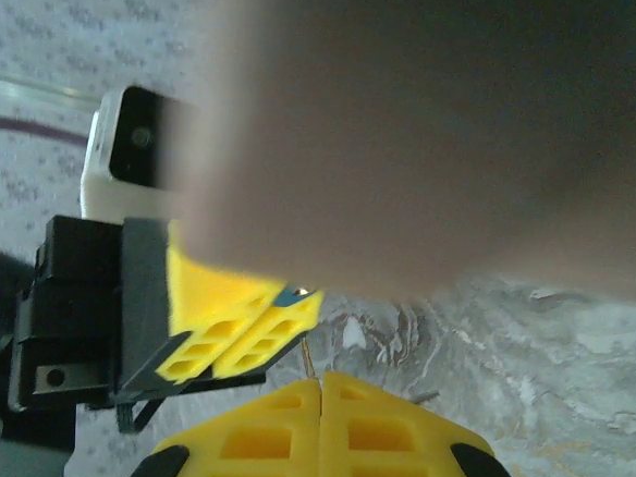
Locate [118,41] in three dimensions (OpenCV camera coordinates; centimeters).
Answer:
(-30.4, -29.9, 63.8)

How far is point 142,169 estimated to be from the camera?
17.9 centimetres

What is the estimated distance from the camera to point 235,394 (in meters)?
0.376

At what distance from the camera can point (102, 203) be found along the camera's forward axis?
177 millimetres

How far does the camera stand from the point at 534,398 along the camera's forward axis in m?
0.145

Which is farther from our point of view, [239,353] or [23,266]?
[23,266]

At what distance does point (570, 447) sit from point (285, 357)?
7.83 inches

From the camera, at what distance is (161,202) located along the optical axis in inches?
7.37

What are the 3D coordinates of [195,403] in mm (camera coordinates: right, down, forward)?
(-138, 186, 476)

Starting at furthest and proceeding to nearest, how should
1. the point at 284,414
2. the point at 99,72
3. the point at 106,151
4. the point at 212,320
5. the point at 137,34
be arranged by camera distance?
the point at 99,72 > the point at 137,34 > the point at 106,151 > the point at 212,320 > the point at 284,414

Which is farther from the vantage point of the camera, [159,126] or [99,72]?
[99,72]

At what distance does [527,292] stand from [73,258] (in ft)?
0.537

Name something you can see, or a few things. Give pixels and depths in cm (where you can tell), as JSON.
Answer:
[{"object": "key", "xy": [307, 359]}, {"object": "table", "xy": [530, 390], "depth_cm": 14.6}]

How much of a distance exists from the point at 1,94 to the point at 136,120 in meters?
0.723

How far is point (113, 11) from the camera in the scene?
58.0cm

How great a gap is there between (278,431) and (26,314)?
119 millimetres

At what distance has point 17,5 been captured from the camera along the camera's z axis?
0.570 m

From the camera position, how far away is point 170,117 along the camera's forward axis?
0.183 meters
